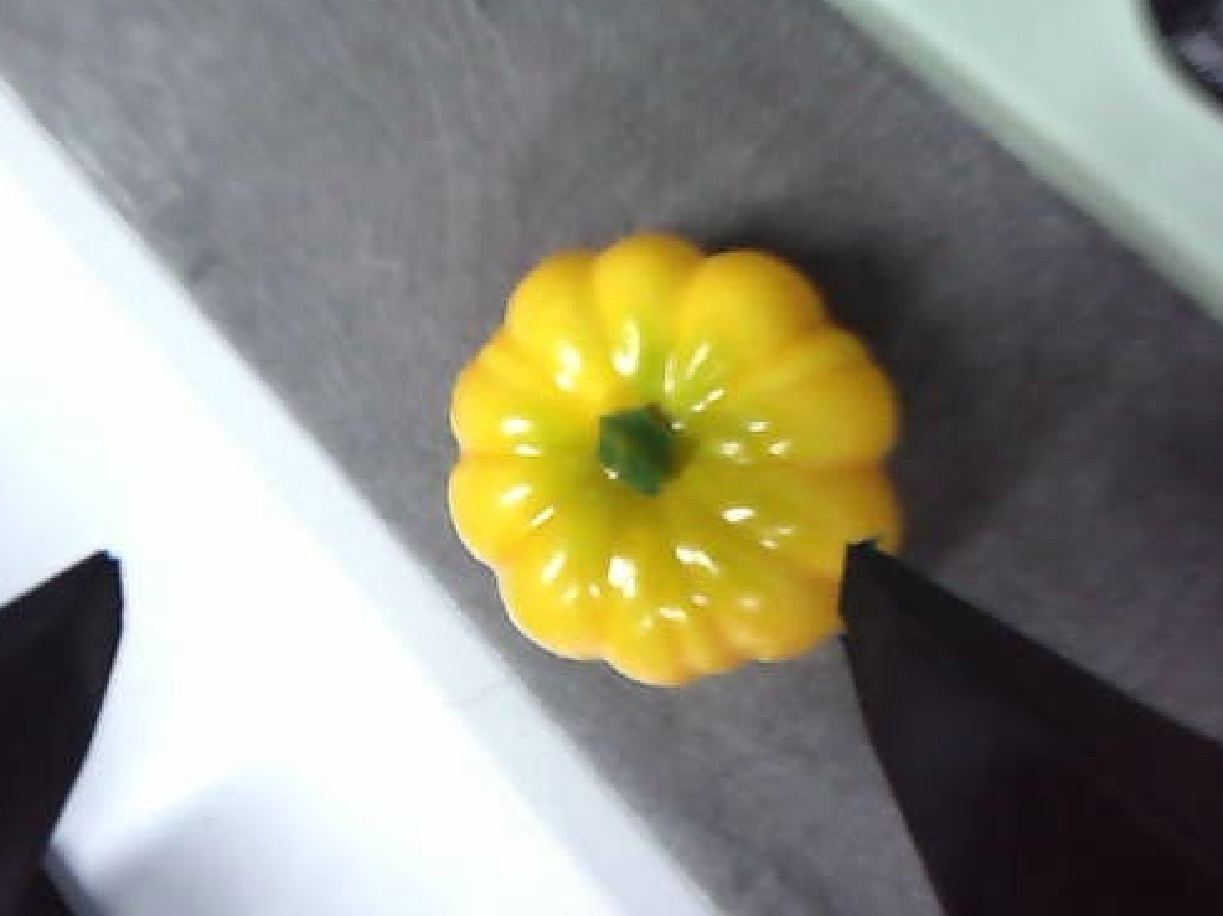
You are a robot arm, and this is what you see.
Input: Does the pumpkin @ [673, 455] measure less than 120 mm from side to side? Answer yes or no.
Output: yes
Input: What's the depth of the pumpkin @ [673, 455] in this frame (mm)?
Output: 185 mm
